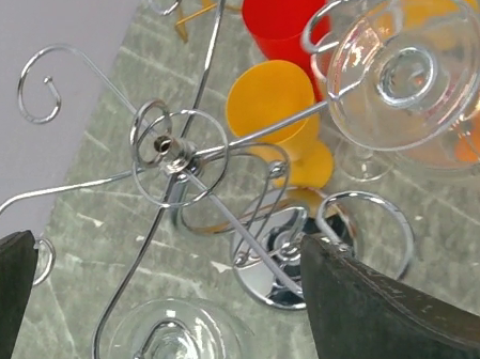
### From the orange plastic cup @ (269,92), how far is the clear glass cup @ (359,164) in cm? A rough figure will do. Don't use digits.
Fifteen centimetres

